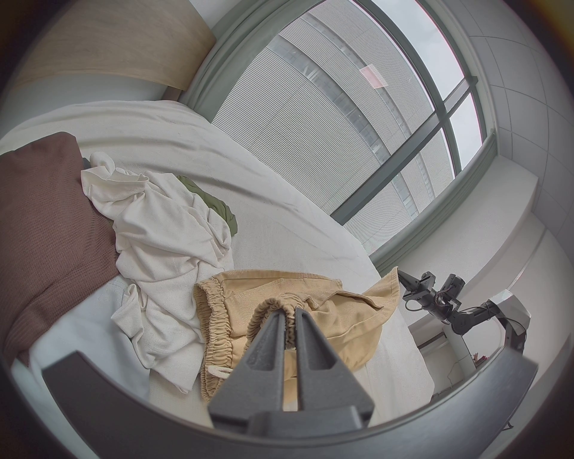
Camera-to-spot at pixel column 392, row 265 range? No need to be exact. Roughly 170 cm from the viewpoint.
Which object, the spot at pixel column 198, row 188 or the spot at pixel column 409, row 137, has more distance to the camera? It would be the spot at pixel column 409, row 137.
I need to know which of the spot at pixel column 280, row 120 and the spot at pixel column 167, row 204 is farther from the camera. The spot at pixel column 280, row 120, it's more distant.
